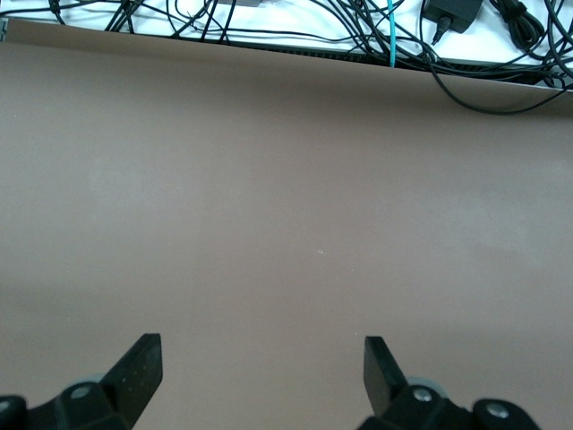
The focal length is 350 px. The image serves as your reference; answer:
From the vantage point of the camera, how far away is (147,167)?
0.60m

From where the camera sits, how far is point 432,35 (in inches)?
24.07

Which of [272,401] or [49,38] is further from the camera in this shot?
[49,38]

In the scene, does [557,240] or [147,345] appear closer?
[147,345]

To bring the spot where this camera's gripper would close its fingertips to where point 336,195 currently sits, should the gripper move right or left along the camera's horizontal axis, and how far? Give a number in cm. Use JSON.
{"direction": "right", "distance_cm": 9.1}

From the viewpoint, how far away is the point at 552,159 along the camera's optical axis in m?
0.59

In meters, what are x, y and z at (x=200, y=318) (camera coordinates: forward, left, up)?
(0.576, 0.148, -0.170)

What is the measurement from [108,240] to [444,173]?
586 mm

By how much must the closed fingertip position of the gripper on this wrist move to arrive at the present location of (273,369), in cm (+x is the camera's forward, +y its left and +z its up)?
(40.5, 1.4, -19.3)

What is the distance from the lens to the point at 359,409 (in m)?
0.56

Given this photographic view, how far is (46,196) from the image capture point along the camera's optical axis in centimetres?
59.4

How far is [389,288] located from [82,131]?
594mm

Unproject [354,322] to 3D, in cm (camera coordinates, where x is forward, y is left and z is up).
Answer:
(57.4, -11.0, -17.5)

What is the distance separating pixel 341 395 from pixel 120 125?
1.945 feet

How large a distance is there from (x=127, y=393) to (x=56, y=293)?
0.58m

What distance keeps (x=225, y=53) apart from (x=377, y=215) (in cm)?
39.1

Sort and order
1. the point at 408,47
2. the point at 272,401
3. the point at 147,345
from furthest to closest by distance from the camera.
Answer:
the point at 408,47 > the point at 272,401 > the point at 147,345

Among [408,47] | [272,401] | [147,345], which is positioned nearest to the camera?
[147,345]

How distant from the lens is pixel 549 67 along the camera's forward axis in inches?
24.17

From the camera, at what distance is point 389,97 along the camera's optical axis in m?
0.60

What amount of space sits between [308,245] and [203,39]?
1.351ft

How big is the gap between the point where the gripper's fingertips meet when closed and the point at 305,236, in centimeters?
42.4

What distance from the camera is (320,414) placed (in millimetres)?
563

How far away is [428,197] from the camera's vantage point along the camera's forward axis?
590 mm

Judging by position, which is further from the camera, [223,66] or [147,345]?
[223,66]

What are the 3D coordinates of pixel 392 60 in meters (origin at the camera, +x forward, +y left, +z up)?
(0.609, -0.183, 0.276)

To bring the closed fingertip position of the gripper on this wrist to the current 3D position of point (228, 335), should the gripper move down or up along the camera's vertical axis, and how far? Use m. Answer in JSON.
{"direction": "down", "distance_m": 0.138}
